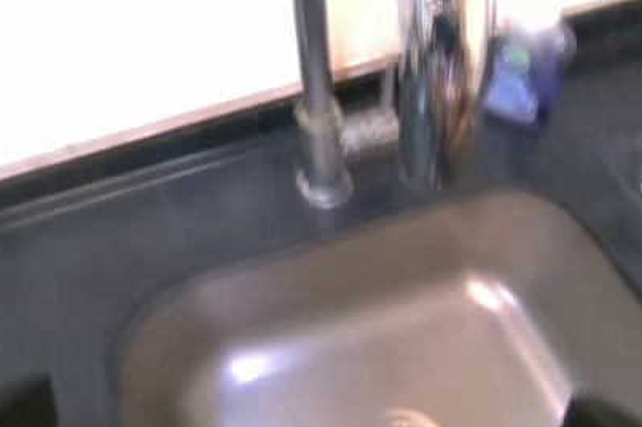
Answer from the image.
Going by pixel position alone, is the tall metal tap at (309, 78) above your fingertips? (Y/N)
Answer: Y
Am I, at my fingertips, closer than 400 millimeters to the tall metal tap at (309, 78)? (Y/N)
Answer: Y
